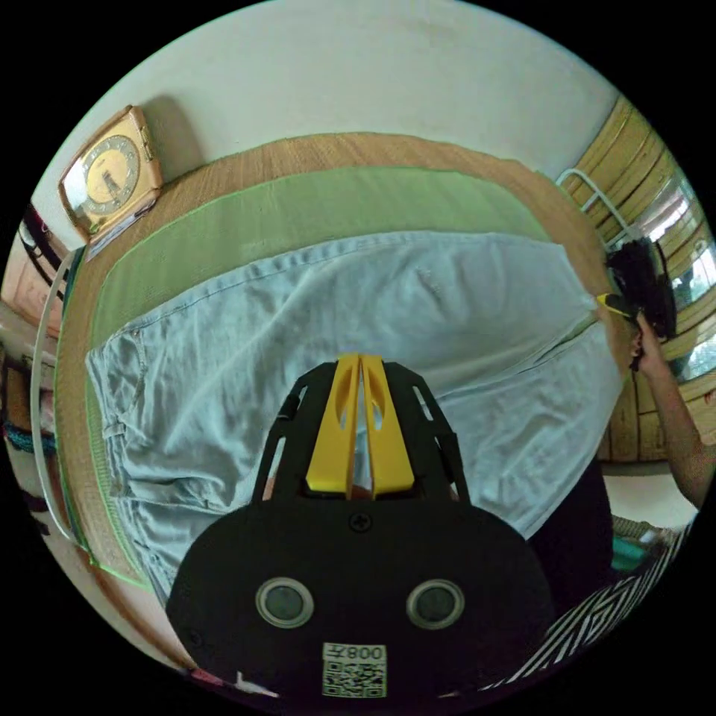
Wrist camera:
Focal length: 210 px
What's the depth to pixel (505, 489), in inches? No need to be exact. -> 10 in.
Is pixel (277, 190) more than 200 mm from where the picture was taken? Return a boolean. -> True
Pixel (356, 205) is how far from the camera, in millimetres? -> 360 mm.
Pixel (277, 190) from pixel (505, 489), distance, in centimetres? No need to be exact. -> 74 cm.
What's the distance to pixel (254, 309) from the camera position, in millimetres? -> 278 mm.
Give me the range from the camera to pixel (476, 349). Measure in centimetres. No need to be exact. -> 30 cm.
